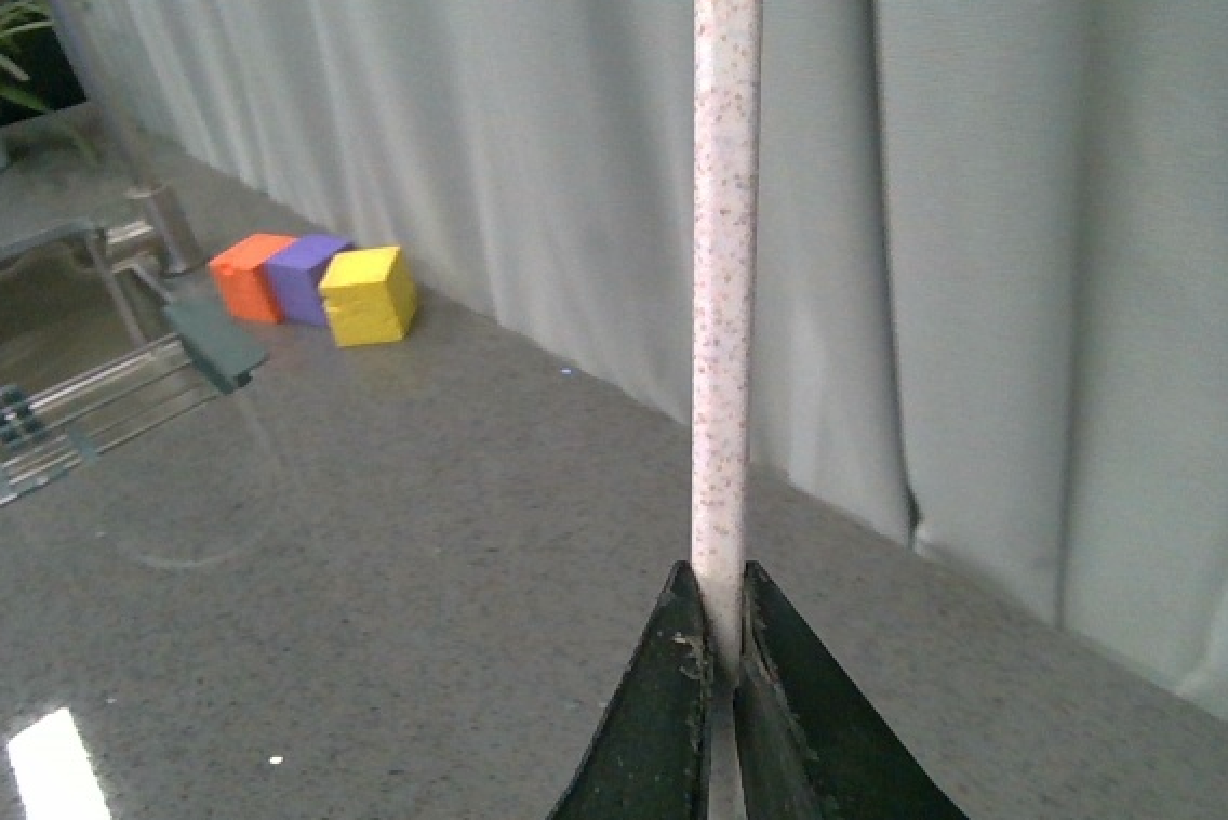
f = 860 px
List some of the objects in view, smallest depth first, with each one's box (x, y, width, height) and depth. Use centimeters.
1. yellow cube: [318, 247, 99, 99], 71.4 cm
2. purple cube: [264, 234, 91, 93], 74.5 cm
3. orange cube: [208, 234, 88, 91], 76.6 cm

